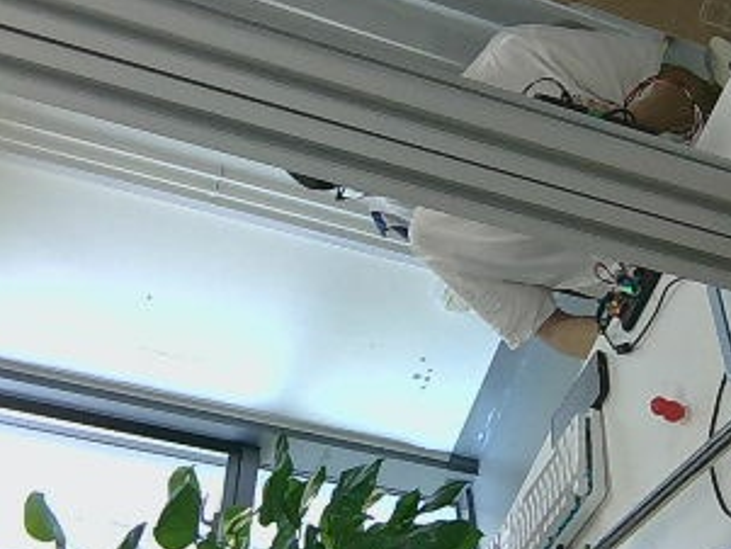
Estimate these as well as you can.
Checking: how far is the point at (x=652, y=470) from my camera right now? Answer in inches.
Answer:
46.9 inches
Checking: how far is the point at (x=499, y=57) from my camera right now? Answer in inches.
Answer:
62.1 inches
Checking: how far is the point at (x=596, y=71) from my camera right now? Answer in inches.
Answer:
61.3 inches
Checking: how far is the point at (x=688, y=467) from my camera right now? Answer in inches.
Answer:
37.7 inches
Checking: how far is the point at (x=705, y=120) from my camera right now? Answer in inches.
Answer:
51.8 inches
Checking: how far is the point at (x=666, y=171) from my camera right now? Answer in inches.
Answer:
21.2 inches
